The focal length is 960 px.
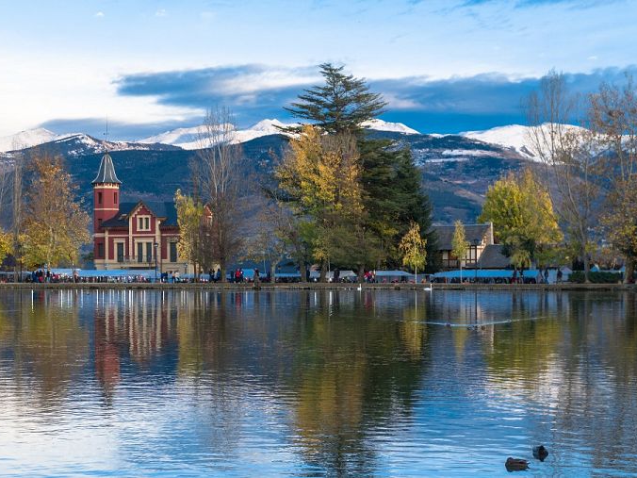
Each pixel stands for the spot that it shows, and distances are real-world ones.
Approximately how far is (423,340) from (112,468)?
1961 cm

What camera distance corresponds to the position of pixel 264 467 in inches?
563

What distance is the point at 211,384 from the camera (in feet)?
72.3

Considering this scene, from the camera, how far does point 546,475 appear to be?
538 inches

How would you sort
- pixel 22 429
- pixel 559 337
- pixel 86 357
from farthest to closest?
pixel 559 337 → pixel 86 357 → pixel 22 429

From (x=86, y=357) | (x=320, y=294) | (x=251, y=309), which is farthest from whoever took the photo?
(x=320, y=294)

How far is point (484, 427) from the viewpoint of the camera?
55.6 ft

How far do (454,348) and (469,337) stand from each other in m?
4.22

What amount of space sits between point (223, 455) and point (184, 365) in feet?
35.9

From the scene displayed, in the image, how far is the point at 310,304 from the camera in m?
57.8

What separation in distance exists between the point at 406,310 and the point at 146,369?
27.9 metres

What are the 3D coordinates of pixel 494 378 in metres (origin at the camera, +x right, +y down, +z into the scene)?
(4.18, 3.32, 22.94)

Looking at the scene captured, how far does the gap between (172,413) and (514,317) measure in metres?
29.3

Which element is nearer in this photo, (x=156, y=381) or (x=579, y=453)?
(x=579, y=453)

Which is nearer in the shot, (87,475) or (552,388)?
(87,475)

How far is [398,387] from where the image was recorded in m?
21.7

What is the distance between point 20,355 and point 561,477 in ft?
61.5

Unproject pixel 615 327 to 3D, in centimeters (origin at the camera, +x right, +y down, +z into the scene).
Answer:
(1187, 354, 3857)

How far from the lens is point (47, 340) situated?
3267 cm

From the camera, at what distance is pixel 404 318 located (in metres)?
44.7

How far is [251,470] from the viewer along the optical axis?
1404 cm

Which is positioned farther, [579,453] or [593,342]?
[593,342]

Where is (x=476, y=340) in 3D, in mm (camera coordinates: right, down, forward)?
(5330, 3438, 32579)
